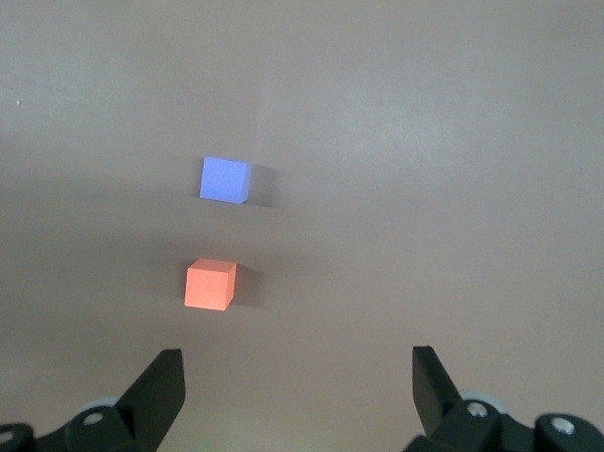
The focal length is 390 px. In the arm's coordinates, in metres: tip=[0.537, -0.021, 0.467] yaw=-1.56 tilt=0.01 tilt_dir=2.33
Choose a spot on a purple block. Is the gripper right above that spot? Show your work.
Purple block: at (225, 179)
Spot straight below the gripper: (317, 213)
Offset right in the picture ~ -0.130 m
Offset up in the picture ~ 0.059 m
Picture right, in the arm's axes = (cos(yaw), sin(yaw)) = (cos(-1.56), sin(-1.56)) = (0.011, -1.000)
Picture up, in the arm's axes = (-sin(yaw), cos(yaw)) = (1.000, 0.011)
Move = offset right * picture right + offset up * picture up = -0.130 * (0.011, -1.000) + 0.059 * (1.000, 0.011) = (0.058, 0.131) m
Target = tip + move = (0.537, -0.021) + (0.058, 0.131) = (0.595, 0.110) m
Length of the move = sqrt(0.058**2 + 0.131**2) = 0.143 m
Lined up (within 0.02 m)? 0.143 >= 0.02, so no
